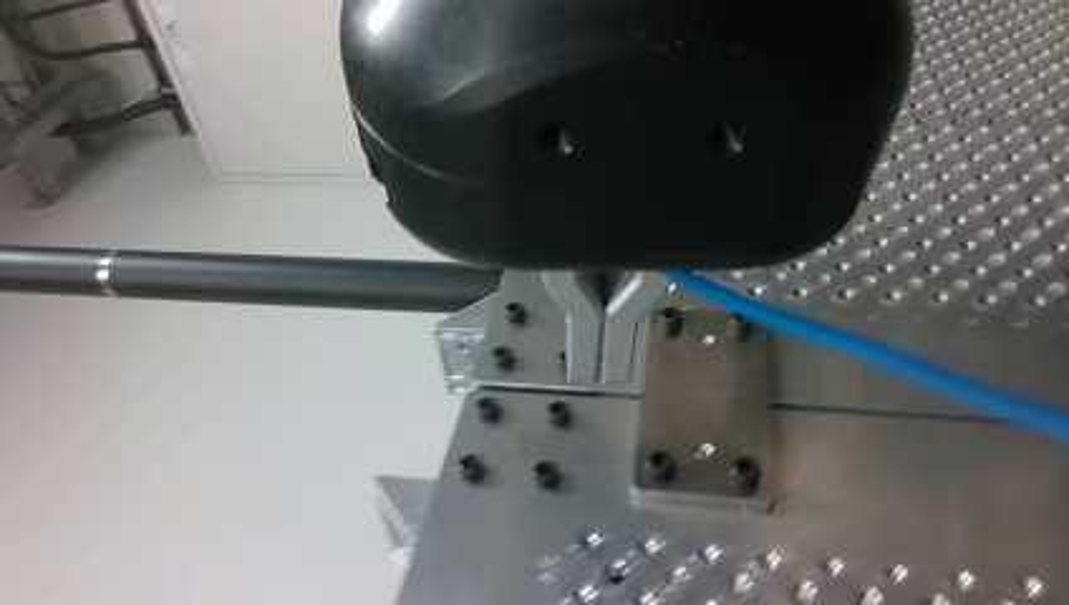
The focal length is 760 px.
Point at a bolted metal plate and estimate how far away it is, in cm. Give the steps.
Position in the image: (707, 404)
Edges: (644, 398), (770, 405)
Span in pixels = √((770 - 644)² + (405 - 398)²) = 126 px
Actual span ≈ 4.9 cm
Depth = focal length × actual span / span in pixels = 760 × 4.9 / 126 = 29.6 cm
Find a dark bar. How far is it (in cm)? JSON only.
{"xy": [253, 278], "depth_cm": 45.1}
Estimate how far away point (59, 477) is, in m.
1.230
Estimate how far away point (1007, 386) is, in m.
0.304
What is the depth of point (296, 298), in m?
0.448
